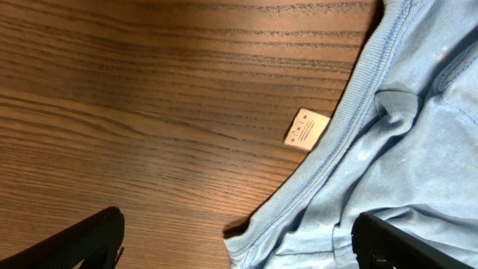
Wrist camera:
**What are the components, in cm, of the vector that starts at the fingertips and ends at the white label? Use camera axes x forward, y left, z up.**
6.6, -4.8, 4.2

